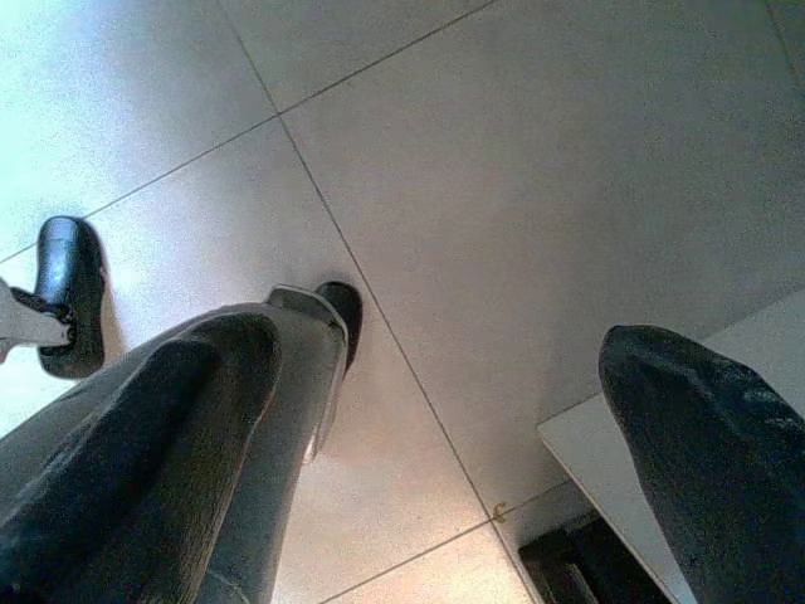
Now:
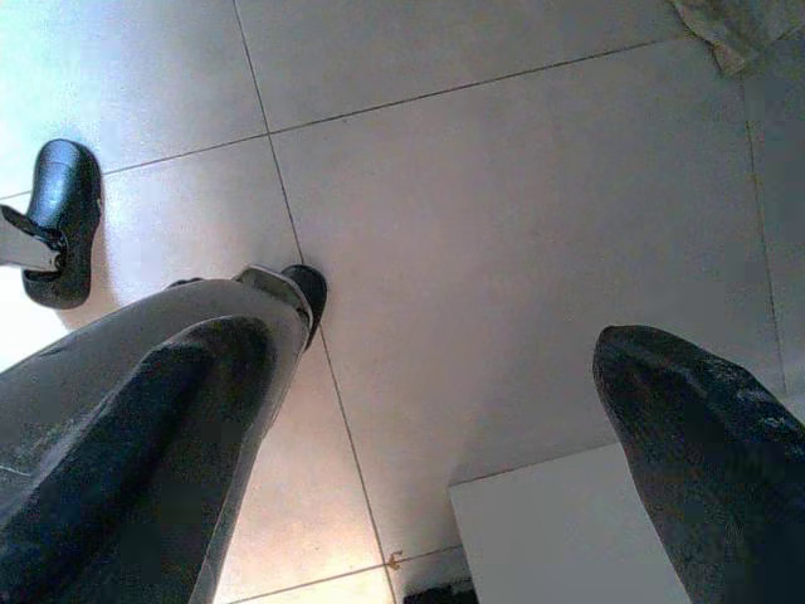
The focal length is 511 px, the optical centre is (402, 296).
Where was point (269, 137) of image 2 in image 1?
[280, 118]
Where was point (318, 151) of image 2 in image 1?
[330, 119]
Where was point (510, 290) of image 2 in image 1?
[551, 211]
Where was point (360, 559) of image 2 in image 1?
[464, 519]
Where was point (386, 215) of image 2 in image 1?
[411, 166]
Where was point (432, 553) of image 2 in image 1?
[536, 497]
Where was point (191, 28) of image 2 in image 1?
[182, 30]
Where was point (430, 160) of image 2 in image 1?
[442, 100]
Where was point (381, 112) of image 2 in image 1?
[383, 65]
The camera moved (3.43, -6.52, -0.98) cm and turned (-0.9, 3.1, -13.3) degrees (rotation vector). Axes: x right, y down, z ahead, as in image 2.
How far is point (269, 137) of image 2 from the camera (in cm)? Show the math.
Same point in image 1: (280, 118)
Lens distortion: small
Without the rotation = (280, 118) rotated by (0.9, -3.1, 13.3) degrees = (296, 80)
Disparity in y = 80 - 137 = -57 px
Pixels from centre = 80 - 296 = -216 px
Depth = (focal length × move down - pixels from centre × move ahead) / disparity = (511 × (-6.52) - (-216) × (-0.98)) / (-57) = (-3331.72 - 211.68) / (-57) = -3543.4 / (-57) = 62.2 cm
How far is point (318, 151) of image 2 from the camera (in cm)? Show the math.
Same point in image 1: (330, 119)
Lens distortion: small
Without the rotation = (330, 119) rotated by (0.9, -3.1, 13.3) degrees = (346, 94)
Disparity in y = 94 - 151 = -57 px
Pixels from centre = 94 - 296 = -202 px
Depth = (focal length × move down - pixels from centre × move ahead) / disparity = (511 × (-6.52) - (-202) × (-0.98)) / (-57) = (-3331.72 - 197.96) / (-57) = -3529.68 / (-57) = 61.9 cm
